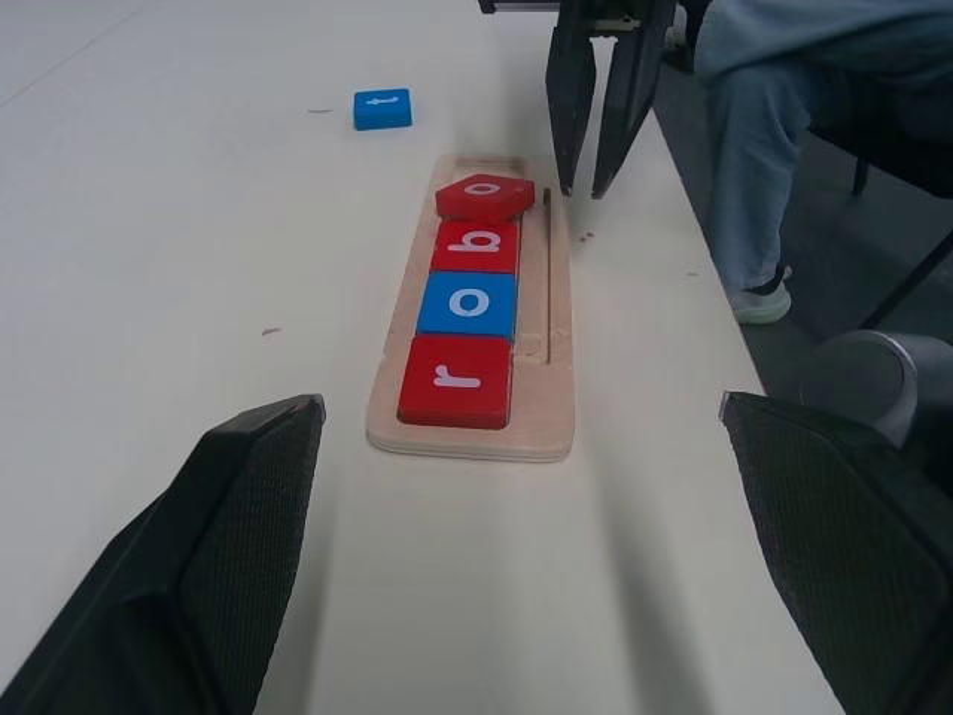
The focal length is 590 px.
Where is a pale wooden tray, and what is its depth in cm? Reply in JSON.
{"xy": [538, 435], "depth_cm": 16.7}
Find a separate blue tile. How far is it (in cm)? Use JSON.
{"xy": [465, 304], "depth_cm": 19.7}
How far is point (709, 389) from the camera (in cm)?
18.4
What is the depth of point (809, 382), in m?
0.358
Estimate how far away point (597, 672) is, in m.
0.129
